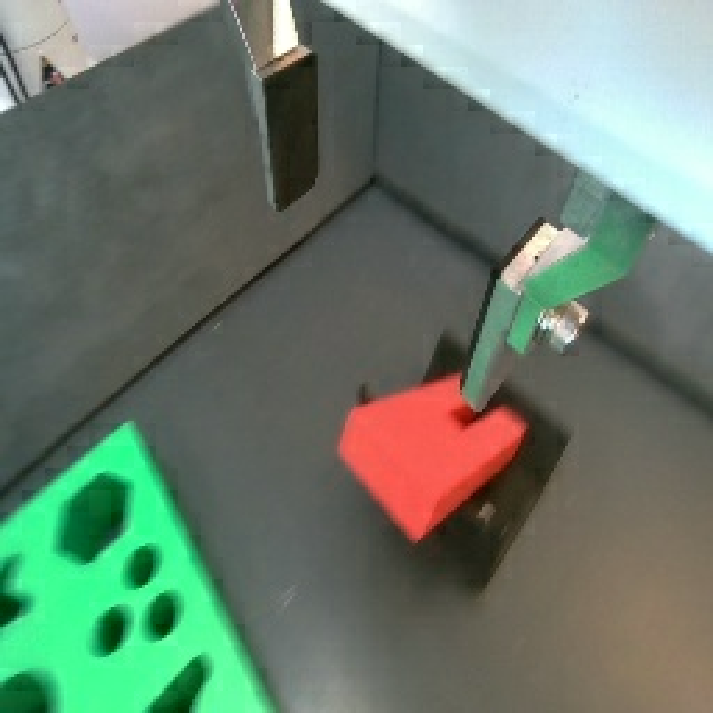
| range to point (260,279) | 49 cm. |
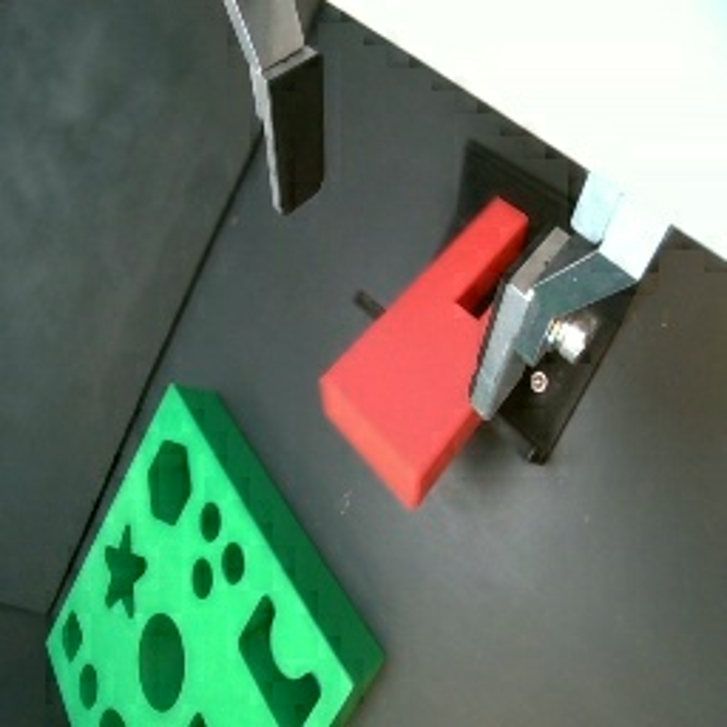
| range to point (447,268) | 26 cm. |
